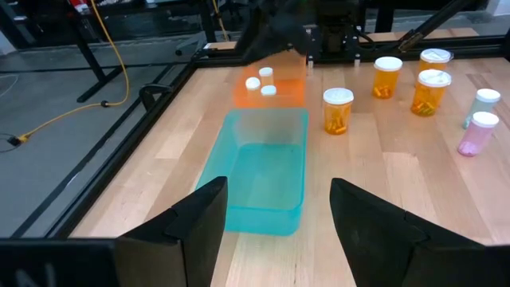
<question>how long is the thing, the pink-tinted bottle</question>
<answer>The true length of the pink-tinted bottle, not its pixel size, is 65 mm.</answer>
<question>The teal bin at (257, 155) and the orange bin at (288, 62): distance?</question>
<answer>The real-world distance between the teal bin at (257, 155) and the orange bin at (288, 62) is approximately 238 mm.</answer>
<question>What is the distance between the camera and the orange bin at (288, 62)?</question>
<answer>In camera coordinates, the orange bin at (288, 62) has a depth of 548 mm.</answer>
<question>Can you tell how far the teal bin at (257, 155) is from the camera?</question>
<answer>The depth of the teal bin at (257, 155) is 426 mm.</answer>
